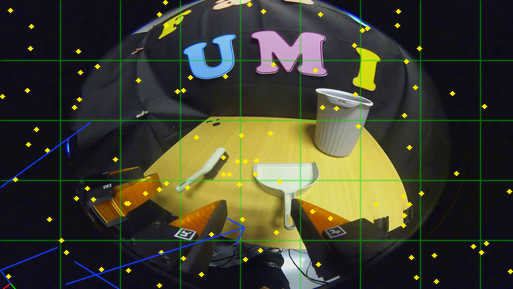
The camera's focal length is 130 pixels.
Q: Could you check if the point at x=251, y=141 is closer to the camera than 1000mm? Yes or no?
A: yes
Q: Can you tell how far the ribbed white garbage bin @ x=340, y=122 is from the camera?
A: 326mm
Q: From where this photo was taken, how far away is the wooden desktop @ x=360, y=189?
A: 279mm
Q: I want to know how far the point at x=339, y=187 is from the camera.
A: 308mm
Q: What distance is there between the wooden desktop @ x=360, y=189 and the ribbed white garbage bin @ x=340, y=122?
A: 243mm
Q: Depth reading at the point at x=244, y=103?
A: 700mm
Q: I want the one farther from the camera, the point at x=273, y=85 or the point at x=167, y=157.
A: the point at x=273, y=85
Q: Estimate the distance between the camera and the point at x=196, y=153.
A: 485mm
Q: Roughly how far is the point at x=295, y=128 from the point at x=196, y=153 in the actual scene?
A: 479mm
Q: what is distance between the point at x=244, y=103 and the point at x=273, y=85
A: 205mm
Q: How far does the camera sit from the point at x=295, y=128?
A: 619mm
